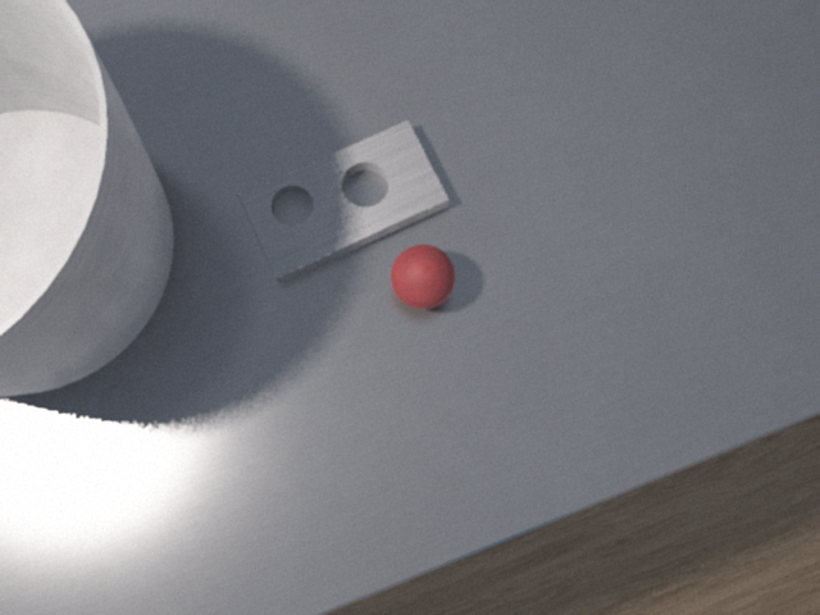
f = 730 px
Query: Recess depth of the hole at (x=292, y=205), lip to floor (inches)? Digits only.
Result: 0.4
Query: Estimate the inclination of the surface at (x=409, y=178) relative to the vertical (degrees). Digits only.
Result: 90
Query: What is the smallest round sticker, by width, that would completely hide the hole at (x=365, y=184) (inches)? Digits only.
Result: 1.2
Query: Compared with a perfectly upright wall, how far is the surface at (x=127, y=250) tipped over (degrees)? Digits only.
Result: 7
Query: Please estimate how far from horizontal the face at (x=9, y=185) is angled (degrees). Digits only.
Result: 0
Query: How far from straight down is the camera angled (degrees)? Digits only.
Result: 12
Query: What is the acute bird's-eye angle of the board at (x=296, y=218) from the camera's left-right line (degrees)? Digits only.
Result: 26
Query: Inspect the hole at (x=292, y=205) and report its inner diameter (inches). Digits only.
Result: 1.0
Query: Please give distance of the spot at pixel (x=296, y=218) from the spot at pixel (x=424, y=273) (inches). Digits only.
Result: 3.9
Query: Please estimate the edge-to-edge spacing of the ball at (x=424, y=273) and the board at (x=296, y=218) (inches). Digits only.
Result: 0.8
